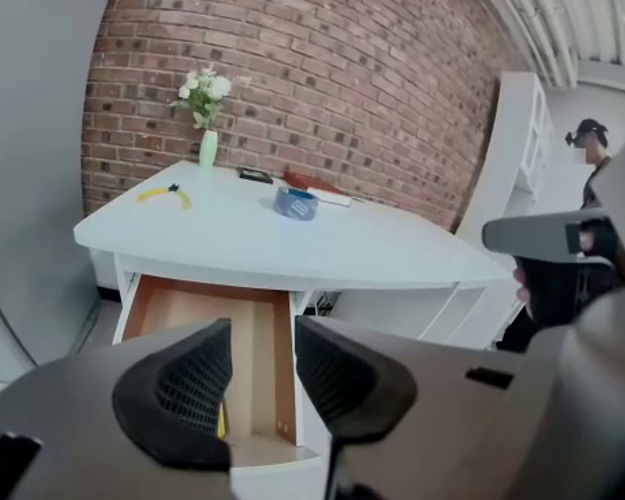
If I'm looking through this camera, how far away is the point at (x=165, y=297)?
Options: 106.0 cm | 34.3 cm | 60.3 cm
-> 34.3 cm
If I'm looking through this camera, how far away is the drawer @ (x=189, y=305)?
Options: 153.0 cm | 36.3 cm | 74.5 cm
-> 36.3 cm
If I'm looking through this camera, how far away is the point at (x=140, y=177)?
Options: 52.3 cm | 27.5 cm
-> 52.3 cm
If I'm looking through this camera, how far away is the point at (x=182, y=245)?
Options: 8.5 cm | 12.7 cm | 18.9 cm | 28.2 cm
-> 18.9 cm
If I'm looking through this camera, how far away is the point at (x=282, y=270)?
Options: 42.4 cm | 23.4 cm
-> 23.4 cm
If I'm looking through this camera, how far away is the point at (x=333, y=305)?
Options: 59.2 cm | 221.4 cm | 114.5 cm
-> 114.5 cm
